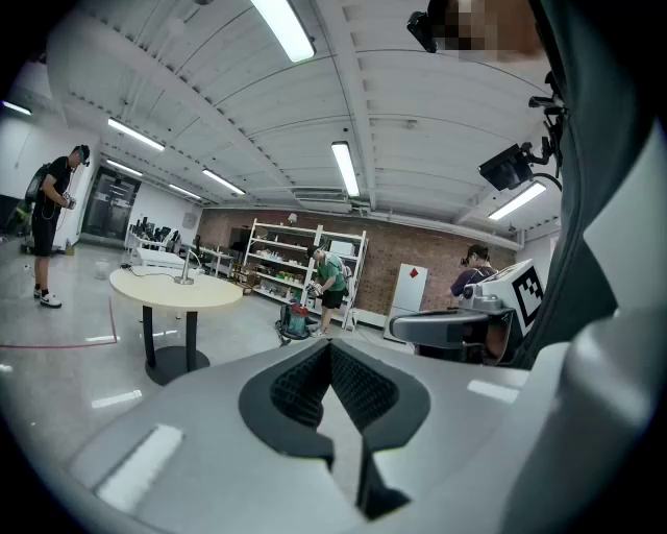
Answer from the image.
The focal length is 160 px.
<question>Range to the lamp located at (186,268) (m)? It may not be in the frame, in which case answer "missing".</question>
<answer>Roughly 0.95 m.</answer>
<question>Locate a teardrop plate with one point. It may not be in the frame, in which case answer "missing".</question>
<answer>missing</answer>
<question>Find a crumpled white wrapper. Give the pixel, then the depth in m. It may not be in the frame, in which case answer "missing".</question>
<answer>missing</answer>
